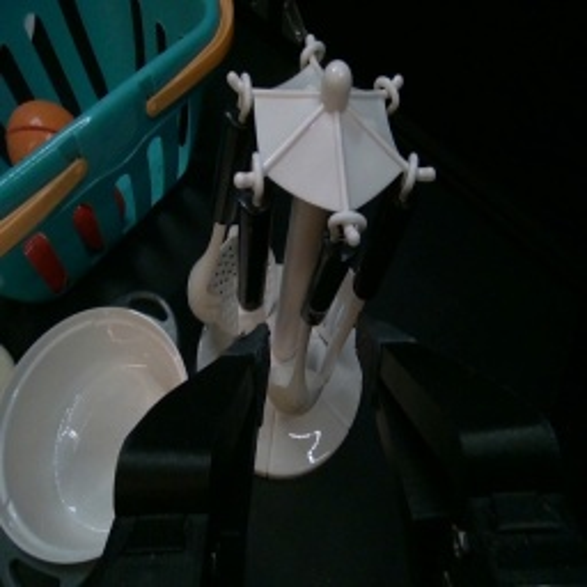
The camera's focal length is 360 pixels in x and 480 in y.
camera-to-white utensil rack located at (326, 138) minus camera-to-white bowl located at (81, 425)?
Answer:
-12.9 centimeters.
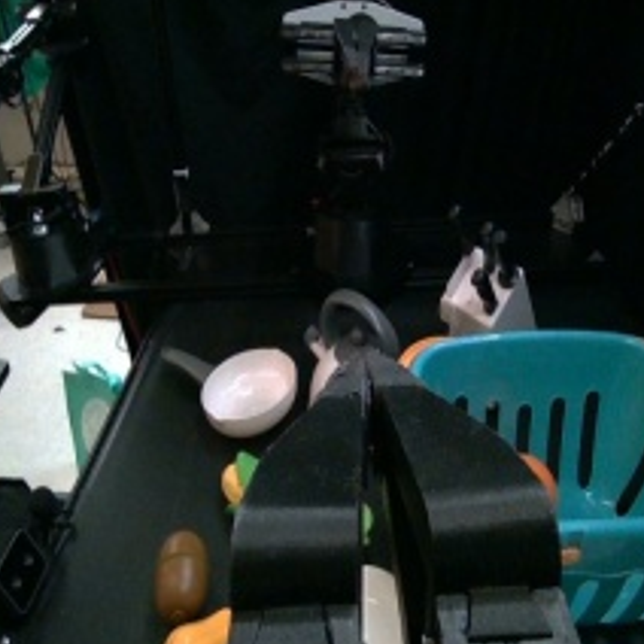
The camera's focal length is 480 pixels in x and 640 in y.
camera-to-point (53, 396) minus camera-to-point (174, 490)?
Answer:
122.3 centimeters.
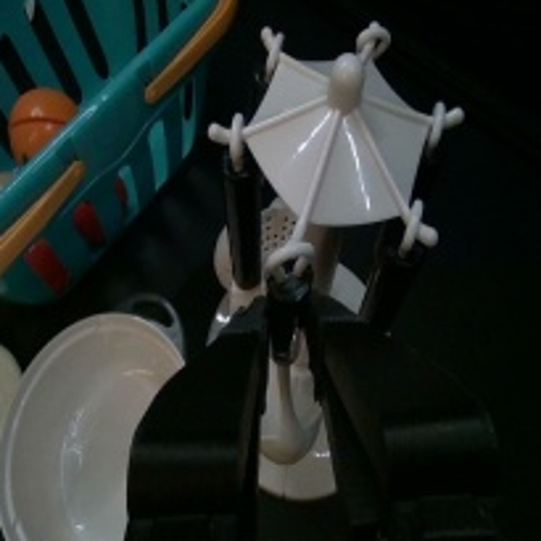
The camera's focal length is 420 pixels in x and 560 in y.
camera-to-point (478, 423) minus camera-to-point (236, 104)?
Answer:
-32.3 centimeters.
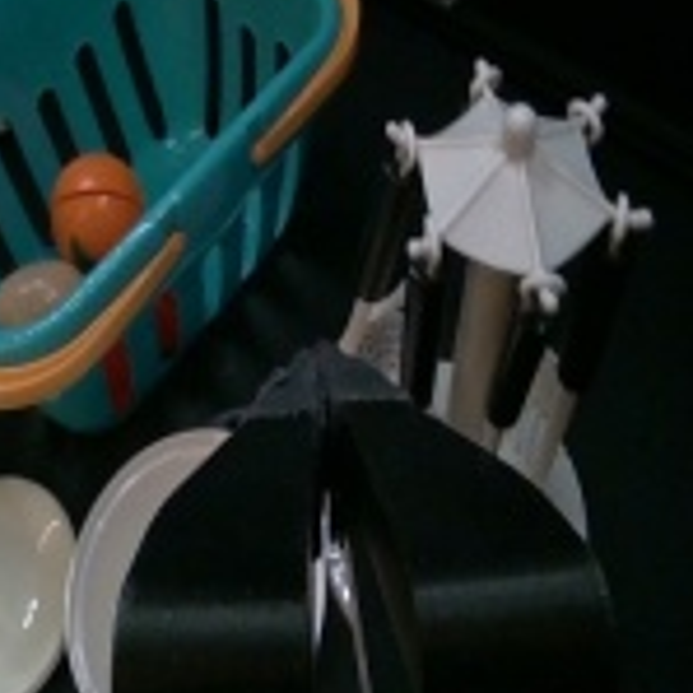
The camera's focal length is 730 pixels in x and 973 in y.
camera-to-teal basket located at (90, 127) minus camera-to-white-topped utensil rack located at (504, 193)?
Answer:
24.0 centimeters.
